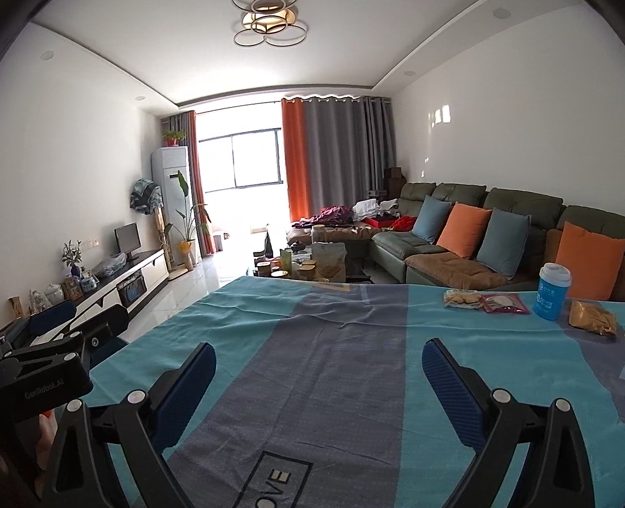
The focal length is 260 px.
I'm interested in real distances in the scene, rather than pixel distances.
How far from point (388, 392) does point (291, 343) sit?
5.26 inches

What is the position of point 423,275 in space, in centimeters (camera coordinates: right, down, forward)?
(69.2, 12.8, 148.2)

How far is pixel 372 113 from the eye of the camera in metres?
3.456

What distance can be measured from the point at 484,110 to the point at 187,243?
3.685m

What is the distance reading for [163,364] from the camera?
24.6 cm

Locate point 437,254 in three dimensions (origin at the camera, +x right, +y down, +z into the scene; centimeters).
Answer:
(88.2, -0.7, 165.1)

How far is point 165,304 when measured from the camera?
2.124 metres

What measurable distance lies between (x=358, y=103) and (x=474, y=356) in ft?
13.306

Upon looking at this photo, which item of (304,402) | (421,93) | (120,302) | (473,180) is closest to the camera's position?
(304,402)

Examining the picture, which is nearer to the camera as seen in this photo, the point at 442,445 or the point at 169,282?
the point at 442,445

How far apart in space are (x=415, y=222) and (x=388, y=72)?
2042 mm

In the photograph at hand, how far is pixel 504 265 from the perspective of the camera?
1.158 m

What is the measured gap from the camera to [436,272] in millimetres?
1374

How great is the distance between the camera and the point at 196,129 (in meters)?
3.269

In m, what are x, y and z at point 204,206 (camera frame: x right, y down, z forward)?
(-1.573, -0.706, 3.451)

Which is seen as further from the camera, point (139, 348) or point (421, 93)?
point (421, 93)

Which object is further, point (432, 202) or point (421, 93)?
point (421, 93)

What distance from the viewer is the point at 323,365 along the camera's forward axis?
25.1cm

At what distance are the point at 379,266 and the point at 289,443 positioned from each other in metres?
2.376

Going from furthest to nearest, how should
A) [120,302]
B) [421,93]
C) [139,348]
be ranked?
[421,93] > [120,302] > [139,348]

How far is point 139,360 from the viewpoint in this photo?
25.1cm

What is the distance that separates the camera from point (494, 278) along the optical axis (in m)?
1.129

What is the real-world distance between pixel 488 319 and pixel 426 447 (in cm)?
22.9
